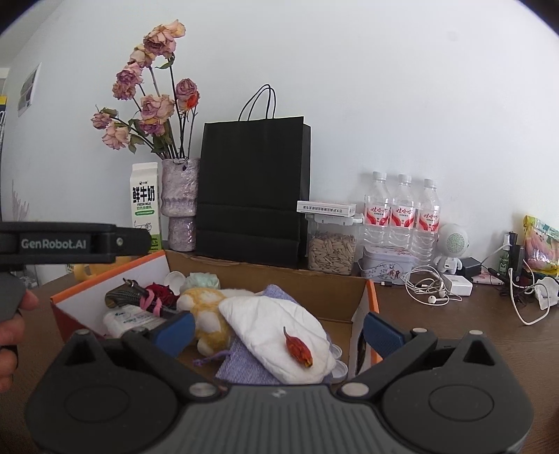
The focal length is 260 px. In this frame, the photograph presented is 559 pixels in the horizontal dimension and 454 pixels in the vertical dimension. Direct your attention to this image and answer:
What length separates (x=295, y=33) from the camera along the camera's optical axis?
1.694ft

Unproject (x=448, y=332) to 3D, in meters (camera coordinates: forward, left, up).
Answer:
(0.314, -0.249, -0.119)

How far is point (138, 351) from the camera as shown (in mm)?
68

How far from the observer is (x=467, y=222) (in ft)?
1.754

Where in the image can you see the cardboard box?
[266, 279]

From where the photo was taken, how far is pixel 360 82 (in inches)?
20.51

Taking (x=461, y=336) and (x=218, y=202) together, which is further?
(x=218, y=202)

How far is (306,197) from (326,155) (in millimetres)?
127

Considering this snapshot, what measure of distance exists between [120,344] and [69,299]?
0.241 m

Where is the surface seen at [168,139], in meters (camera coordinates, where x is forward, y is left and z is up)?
(0.545, 0.270, 0.274)

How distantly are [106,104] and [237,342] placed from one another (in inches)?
41.83

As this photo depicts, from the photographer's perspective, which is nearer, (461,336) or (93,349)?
(93,349)

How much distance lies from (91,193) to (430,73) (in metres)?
1.243

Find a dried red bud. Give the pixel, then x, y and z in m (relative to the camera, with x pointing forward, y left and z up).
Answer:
(299,348), at (0.194, -0.015, -0.075)

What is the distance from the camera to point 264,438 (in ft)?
0.131

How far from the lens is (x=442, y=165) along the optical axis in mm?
521

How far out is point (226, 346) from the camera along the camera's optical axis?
22.3 cm

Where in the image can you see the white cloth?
[273, 325]

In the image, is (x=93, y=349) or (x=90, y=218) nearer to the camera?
(x=93, y=349)

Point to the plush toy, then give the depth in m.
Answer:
(206, 307), 0.252 m

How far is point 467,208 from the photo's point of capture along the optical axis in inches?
20.70

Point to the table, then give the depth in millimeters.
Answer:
(448, 317), 357 millimeters
